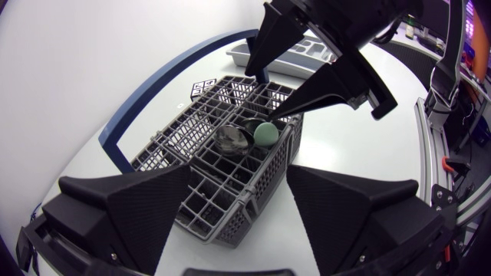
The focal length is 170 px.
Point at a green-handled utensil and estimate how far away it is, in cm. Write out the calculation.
Location: (265, 134)
Endpoints: (253, 134), (278, 134)
Span in the image = 278 - 253 = 25 px
Actual span ~ 2.5 cm
Distance = focal length * actual span / span in the image = 170 * 2.5 / 25 = 17.0 cm
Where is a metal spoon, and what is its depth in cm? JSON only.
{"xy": [232, 139], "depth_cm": 16.0}
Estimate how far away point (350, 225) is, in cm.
4.2
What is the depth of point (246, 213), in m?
0.172
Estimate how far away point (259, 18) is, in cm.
106.7
